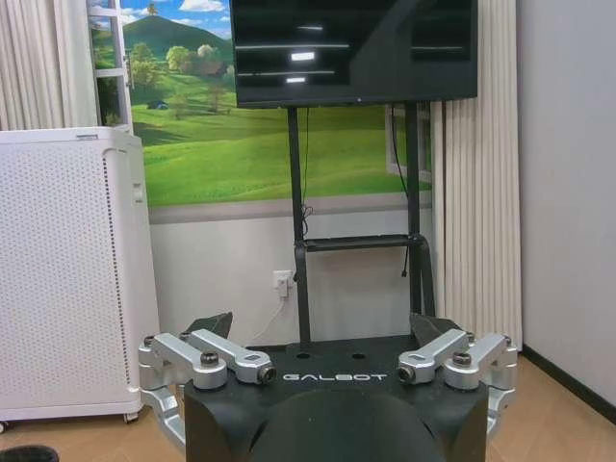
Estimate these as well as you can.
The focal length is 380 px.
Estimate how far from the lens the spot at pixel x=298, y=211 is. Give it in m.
1.66 m
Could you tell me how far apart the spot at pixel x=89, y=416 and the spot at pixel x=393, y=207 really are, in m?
1.55 m
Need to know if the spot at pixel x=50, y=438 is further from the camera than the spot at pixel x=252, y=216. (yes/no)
No
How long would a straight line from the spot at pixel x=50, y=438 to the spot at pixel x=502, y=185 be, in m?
2.03 m
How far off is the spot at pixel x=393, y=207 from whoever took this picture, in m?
1.80 m
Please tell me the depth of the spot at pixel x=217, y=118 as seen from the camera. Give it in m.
1.75 m
